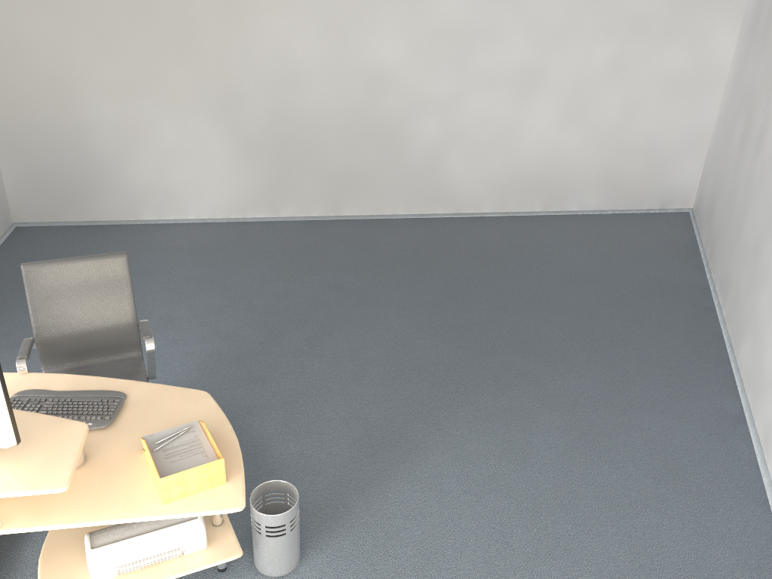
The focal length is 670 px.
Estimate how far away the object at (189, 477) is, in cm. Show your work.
Edges: (151, 476), (226, 476)
True size ≈ 27.5 cm
Apparent size = 226 - 151 = 75 px
Distance from the camera = focal length · true size / apparent size = 670 · 27.5 / 75 = 245.7 cm
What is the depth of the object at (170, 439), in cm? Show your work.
Edges: (154, 449), (191, 426)
True size ≈ 16.5 cm
Apparent size = √((191 - 154)² + (449 - 426)²) = 44 px
Distance from the camera = focal length · true size / apparent size = 670 · 16.5 / 44 = 251.2 cm
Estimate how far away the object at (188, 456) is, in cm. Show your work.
Edges: (150, 472), (218, 448)
True size ≈ 26.3 cm
Apparent size = √((218 - 150)² + (472 - 448)²) = 72 px
Distance from the camera = focal length · true size / apparent size = 670 · 26.3 / 72 = 244.7 cm
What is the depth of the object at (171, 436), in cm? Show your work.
Edges: (156, 443), (191, 426)
True size ≈ 14.9 cm
Apparent size = √((191 - 156)² + (443 - 426)²) = 39 px
Distance from the camera = focal length · true size / apparent size = 670 · 14.9 / 39 = 256.0 cm
